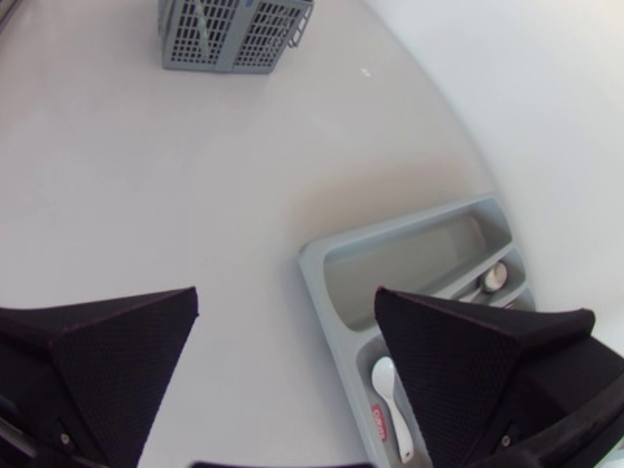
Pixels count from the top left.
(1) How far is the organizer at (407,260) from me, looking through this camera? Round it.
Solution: 32 cm
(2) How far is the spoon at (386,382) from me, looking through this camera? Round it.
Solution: 25 cm
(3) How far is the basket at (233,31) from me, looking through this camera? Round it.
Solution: 24 cm
